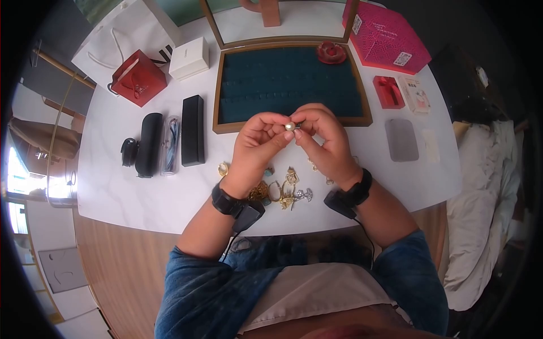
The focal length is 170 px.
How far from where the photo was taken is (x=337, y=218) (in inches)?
13.44

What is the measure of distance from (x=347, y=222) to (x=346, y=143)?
195mm

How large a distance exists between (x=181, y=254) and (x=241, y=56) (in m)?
0.495

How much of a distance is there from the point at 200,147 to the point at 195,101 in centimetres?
11.7

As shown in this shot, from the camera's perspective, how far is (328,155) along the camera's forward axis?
0.823ft

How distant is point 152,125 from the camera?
0.374 meters

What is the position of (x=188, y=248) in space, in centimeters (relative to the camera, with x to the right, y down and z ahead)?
(-16.2, 15.7, 28.9)

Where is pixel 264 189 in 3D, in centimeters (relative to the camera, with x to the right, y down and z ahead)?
(-1.2, 4.2, 35.0)

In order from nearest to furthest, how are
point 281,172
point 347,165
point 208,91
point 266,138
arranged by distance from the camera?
point 347,165 → point 266,138 → point 281,172 → point 208,91

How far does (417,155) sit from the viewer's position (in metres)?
0.299

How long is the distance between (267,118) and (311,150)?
0.081 meters

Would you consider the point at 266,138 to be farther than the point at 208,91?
No

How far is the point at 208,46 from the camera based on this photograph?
0.414 m

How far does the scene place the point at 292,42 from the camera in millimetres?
368

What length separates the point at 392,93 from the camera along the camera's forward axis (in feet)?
1.076

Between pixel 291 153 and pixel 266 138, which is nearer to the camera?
pixel 266 138

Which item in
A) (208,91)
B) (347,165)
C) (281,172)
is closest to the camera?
(347,165)

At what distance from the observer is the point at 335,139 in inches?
9.55

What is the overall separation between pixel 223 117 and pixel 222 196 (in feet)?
0.609

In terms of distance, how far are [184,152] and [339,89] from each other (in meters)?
0.382

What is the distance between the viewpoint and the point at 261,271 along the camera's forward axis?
0.928 feet

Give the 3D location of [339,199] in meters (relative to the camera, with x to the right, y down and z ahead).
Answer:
(0.130, 0.057, 0.305)

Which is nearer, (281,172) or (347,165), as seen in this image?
(347,165)
